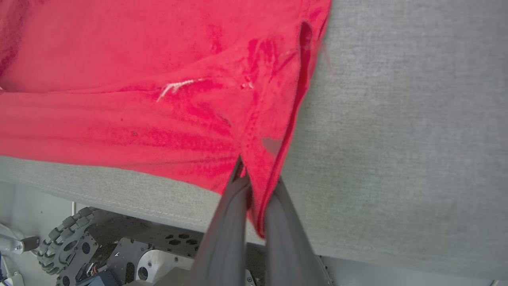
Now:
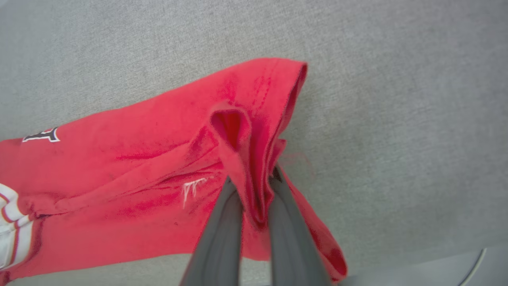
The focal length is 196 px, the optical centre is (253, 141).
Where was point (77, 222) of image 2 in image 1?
[140, 105]
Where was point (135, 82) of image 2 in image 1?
out of view
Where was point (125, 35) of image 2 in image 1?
out of view
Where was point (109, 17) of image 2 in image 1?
out of view
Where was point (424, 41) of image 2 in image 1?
out of view
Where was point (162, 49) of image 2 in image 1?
out of view
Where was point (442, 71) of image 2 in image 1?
out of view
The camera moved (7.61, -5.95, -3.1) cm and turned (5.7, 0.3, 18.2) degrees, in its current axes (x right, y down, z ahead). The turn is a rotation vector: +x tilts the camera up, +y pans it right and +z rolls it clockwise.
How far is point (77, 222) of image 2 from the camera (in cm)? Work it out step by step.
Same point in image 1: (140, 105)
Lens distortion: too large to triangulate
Estimated depth ≈ 17.2 cm
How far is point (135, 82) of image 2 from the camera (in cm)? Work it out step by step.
Same point in image 1: out of view, so can't triangulate
Estimated depth ≈ 18.0 cm
